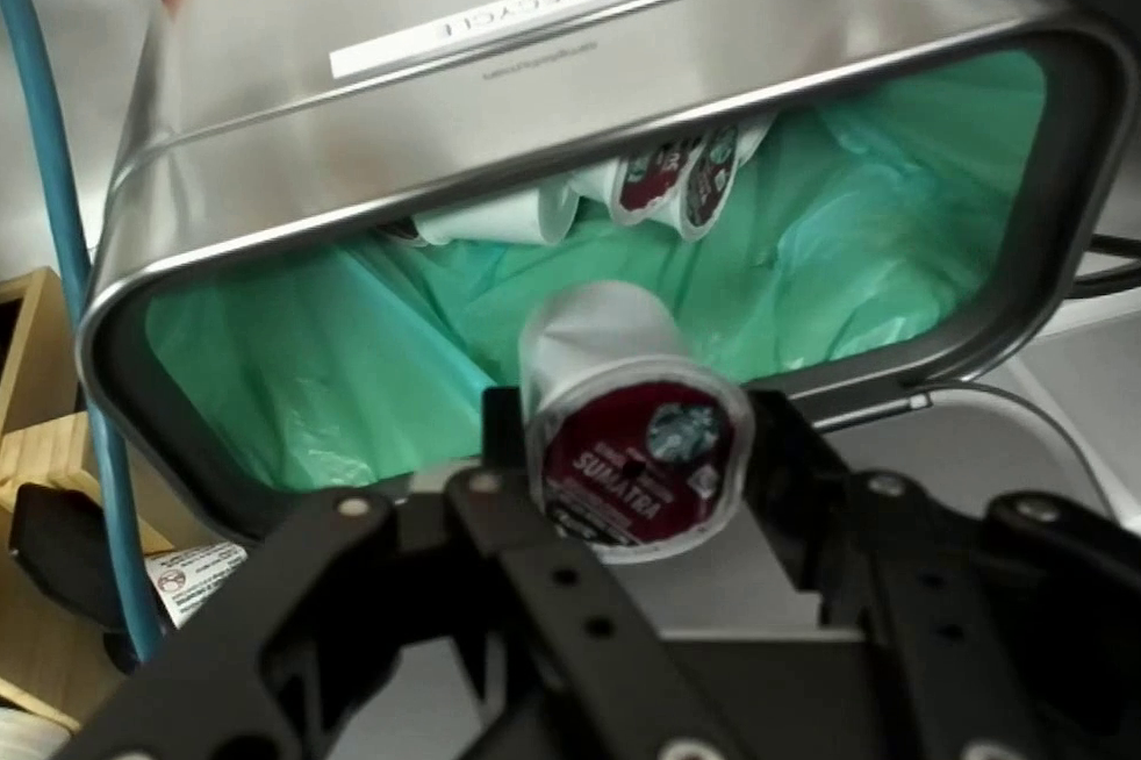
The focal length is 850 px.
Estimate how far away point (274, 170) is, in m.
0.187
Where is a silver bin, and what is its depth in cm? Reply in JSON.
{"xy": [410, 134], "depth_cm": 18.5}
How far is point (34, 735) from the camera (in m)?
0.331
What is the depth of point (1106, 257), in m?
0.422
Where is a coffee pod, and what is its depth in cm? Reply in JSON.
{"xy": [638, 424], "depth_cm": 14.8}
